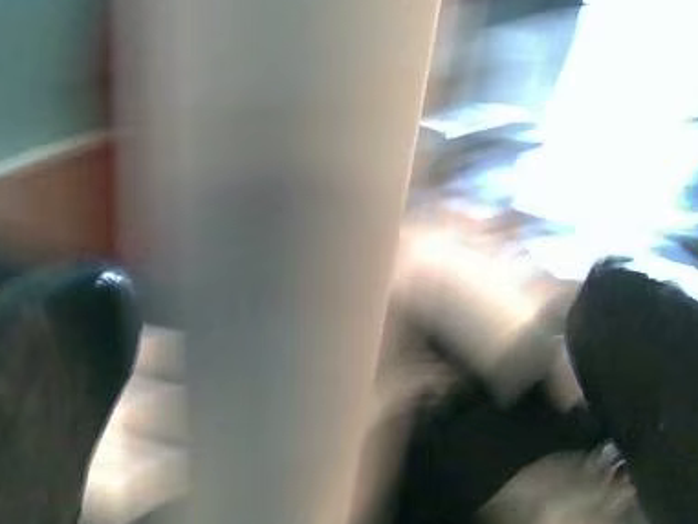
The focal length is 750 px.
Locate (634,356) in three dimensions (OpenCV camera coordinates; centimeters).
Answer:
(3.3, 1.1, 9.0)

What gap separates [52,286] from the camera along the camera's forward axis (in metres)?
0.076

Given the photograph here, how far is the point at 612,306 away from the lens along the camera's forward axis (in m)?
0.096

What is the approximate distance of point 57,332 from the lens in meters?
0.074

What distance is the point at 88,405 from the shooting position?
8.1 centimetres

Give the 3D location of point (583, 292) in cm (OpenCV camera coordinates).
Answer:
(3.2, 0.4, 10.4)

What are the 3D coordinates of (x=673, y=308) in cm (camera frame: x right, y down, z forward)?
(3.6, 0.5, 8.6)

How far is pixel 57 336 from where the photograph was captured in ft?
0.242

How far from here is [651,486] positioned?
83mm

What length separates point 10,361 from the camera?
0.214 feet

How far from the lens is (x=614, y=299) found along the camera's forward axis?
0.096 m

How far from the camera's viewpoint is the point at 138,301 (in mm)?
89
